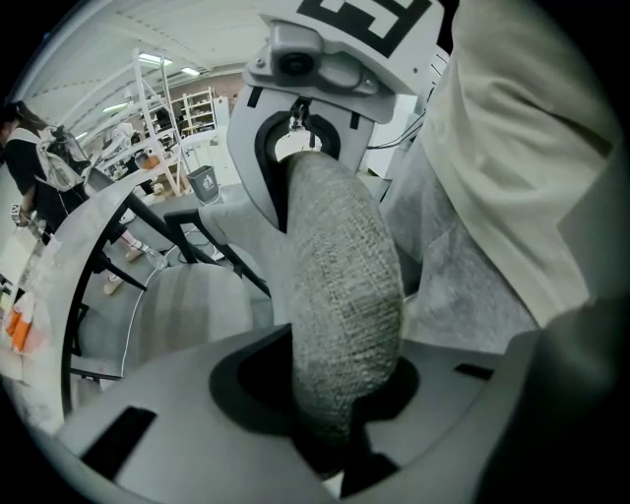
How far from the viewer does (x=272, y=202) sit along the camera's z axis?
4.13 inches

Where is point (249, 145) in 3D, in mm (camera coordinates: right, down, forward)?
(-46, -75, 86)

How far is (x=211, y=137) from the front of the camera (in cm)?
151.0

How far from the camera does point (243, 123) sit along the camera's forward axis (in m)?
0.077

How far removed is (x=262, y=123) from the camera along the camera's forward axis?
0.261 feet

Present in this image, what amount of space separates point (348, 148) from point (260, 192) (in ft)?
0.247

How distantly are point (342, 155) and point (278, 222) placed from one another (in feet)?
0.238

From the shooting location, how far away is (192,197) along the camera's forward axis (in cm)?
136.3

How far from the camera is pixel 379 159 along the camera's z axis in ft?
6.455

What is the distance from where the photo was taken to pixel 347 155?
101 millimetres

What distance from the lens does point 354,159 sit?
10.3 cm

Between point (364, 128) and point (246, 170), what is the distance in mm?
95

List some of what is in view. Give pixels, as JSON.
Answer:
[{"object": "chair backrest", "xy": [340, 295]}]

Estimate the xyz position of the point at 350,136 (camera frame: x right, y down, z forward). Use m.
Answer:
(0.027, -0.087, 0.093)
